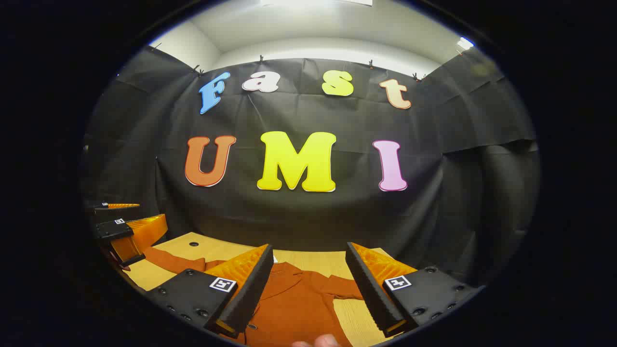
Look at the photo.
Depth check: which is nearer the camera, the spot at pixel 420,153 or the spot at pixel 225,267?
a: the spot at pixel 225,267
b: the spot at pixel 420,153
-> a
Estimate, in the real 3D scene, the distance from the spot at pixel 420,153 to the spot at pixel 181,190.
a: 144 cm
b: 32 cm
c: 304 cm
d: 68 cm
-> a
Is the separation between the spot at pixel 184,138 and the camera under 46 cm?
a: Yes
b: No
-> b
